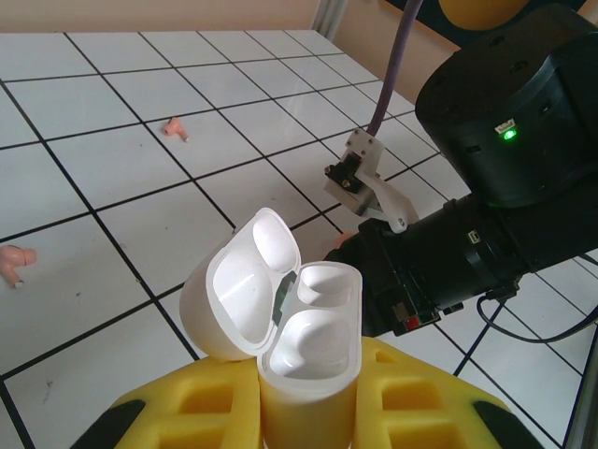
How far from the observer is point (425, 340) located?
0.34 m

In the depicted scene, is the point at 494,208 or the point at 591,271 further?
the point at 591,271

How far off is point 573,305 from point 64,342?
0.54 meters

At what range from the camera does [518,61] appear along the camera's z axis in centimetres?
14.4

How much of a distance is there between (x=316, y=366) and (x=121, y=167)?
33.9 centimetres

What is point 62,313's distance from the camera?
25.2 centimetres

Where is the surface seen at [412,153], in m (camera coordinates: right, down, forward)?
(0.178, -0.112, 0.569)

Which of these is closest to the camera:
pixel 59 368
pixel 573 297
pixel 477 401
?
pixel 477 401

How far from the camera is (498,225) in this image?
19.9cm

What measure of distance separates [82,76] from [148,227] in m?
0.24

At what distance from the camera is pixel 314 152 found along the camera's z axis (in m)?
0.48

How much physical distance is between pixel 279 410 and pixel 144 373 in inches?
8.28

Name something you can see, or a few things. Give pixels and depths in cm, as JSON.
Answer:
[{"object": "case", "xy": [304, 326], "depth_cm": 8.5}]

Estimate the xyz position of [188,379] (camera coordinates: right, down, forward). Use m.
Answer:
(-0.021, 0.029, 0.070)

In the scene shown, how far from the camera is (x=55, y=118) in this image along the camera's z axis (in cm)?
37.0

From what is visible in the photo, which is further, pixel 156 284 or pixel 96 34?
pixel 96 34

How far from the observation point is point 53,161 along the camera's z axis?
1.096 feet

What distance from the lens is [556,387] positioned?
13.89 inches
